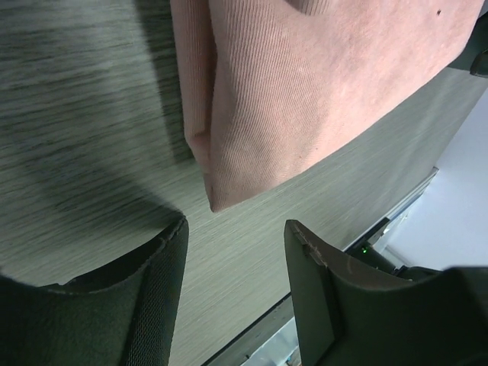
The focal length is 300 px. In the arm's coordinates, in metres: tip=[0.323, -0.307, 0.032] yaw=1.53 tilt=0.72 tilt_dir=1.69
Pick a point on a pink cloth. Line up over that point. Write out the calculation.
Pink cloth: pixel (285, 79)
Where the gripper would land: (215, 200)
Gap right in the picture ≈ 0.006 m
Gap up in the picture ≈ 0.077 m
Picture right, in the arm's axes = (cos(yaw), sin(yaw)) = (cos(1.53), sin(1.53)) = (0.041, 0.999)
Picture up, in the arm's axes = (-sin(yaw), cos(yaw)) = (-0.999, 0.041)
Move = gap right · picture right + gap up · picture up = 0.006 · (0.041, 0.999) + 0.077 · (-0.999, 0.041) = (-0.077, 0.009) m
New position = tip + move = (0.323, -0.307) + (-0.077, 0.009) = (0.246, -0.298) m
Distance to move = √((-0.077)² + 0.009²) = 0.078 m
Lined up before the move (within 0.02 m)? 0.078 ≥ 0.02, so no
